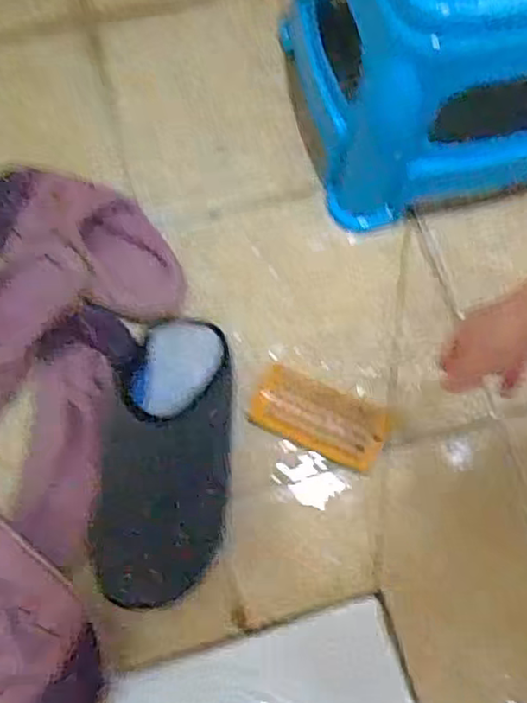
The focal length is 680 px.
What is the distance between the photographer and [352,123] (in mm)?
675

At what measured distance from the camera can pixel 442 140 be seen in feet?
2.113

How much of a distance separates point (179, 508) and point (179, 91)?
509 millimetres

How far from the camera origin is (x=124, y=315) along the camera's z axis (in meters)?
0.667

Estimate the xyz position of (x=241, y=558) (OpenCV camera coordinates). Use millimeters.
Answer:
(-21, 194, 642)

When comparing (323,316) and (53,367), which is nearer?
(53,367)

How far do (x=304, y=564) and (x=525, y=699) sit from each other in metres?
0.229

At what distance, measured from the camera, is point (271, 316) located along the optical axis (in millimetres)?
708

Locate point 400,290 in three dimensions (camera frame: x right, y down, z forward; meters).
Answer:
(0.146, -0.065, 0.729)

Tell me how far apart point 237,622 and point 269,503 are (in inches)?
4.36

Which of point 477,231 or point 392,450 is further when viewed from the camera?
point 477,231

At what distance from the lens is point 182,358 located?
0.656m

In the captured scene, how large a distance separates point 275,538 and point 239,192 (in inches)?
15.15

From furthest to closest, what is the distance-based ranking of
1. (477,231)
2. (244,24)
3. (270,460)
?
1. (244,24)
2. (477,231)
3. (270,460)

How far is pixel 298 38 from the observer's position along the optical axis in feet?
2.499

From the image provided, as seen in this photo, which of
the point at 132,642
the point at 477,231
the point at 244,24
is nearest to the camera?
the point at 132,642

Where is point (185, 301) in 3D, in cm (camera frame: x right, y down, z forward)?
(-8.0, -5.1, 69.6)

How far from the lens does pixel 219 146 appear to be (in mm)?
829

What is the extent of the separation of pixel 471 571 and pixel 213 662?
0.850 feet

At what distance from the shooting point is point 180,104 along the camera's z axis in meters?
0.840

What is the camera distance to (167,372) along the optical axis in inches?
25.67

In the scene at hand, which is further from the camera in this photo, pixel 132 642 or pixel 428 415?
pixel 428 415

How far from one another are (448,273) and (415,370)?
4.70 inches
